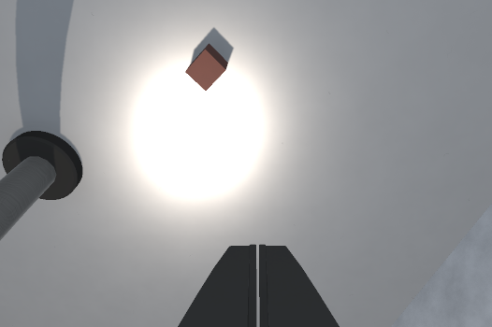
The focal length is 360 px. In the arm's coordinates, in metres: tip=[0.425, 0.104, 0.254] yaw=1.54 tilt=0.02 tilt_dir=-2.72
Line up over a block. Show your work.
Block: at (207, 67)
Going straight down, the gripper lands at: (258, 58)
Offset right in the image ≈ -0.052 m
Offset up in the image ≈ -0.002 m
Image right, in the arm's axes = (cos(yaw), sin(yaw)) = (cos(1.54), sin(1.54)) = (0.031, 1.000)
Image up, in the arm's axes = (-sin(yaw), cos(yaw)) = (-1.000, 0.031)
Move = offset right × image right + offset up × image up = -0.052 × (0.031, 1.000) + (-0.002) × (-1.000, 0.031) = (0.000, -0.052) m
Goal = tip + move = (0.425, 0.104) + (0.000, -0.052) = (0.425, 0.052) m
Distance to move = √(0.000² + (-0.052)²) = 0.052 m
Lined up before moving (within 0.02 m)? 0.052 ≥ 0.02, so no
